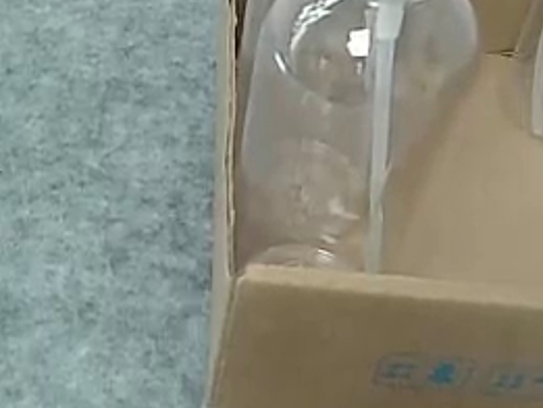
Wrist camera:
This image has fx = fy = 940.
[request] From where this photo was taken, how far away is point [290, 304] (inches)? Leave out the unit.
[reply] 7.6
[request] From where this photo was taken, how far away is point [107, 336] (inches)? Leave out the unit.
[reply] 9.6
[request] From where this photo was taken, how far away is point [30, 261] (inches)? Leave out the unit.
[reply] 10.2
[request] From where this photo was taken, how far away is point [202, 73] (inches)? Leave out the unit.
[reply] 12.8
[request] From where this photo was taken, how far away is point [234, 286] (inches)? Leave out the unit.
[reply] 7.5
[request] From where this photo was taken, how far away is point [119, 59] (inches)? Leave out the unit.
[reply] 12.9
